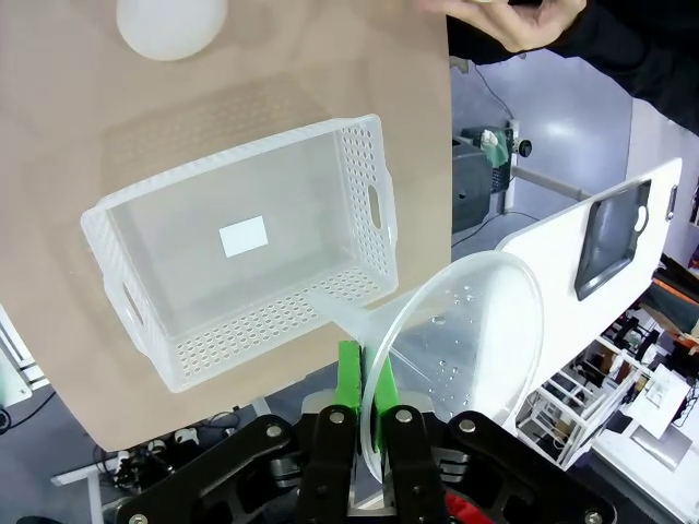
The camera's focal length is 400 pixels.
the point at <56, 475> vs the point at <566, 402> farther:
the point at <566, 402>
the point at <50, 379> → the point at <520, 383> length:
0.5 metres
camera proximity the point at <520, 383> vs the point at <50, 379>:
the point at <520, 383>
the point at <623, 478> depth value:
3.4 metres
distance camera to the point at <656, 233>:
1.3 metres
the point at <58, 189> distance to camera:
0.3 metres
